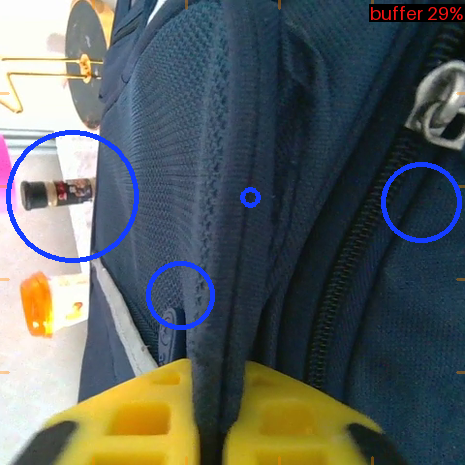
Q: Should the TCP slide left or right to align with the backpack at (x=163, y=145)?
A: Left
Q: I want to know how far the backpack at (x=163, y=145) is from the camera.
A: 106 mm
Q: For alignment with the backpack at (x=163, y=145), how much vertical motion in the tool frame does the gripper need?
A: 50 mm up
